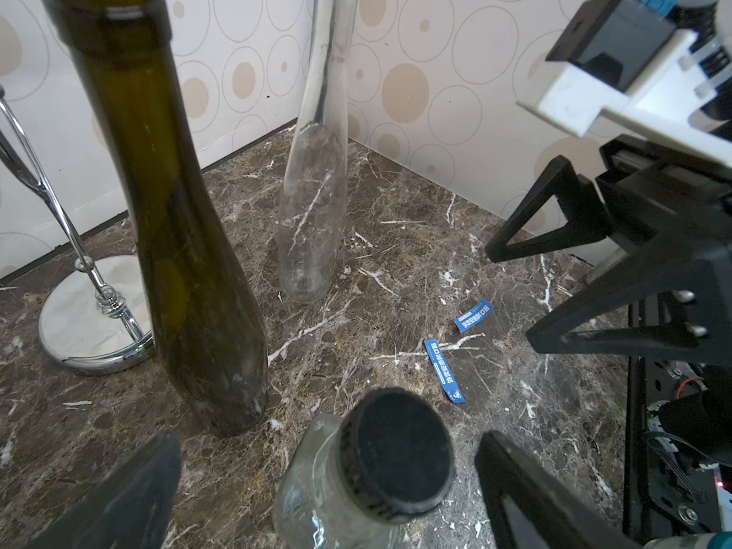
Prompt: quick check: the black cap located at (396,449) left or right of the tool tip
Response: right

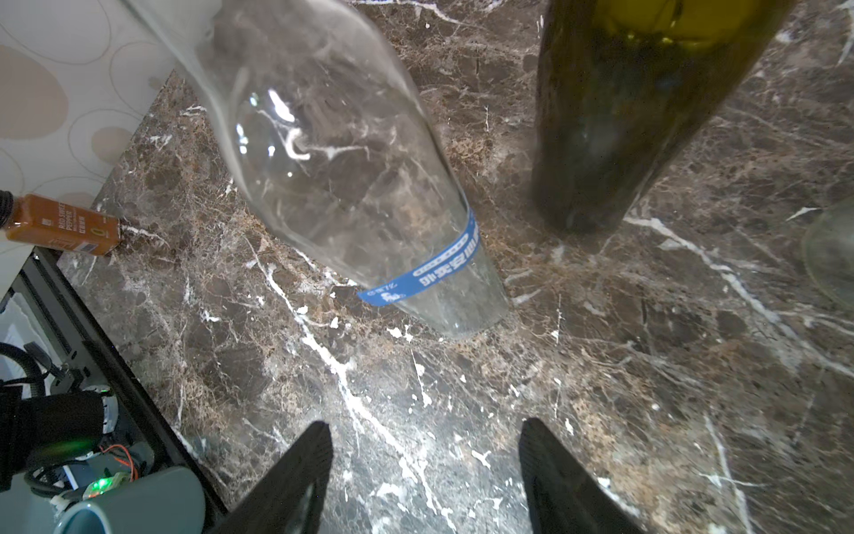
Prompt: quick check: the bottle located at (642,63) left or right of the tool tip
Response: right

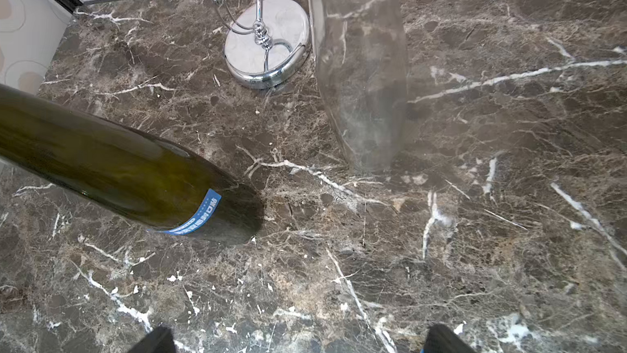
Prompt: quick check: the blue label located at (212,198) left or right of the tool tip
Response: left

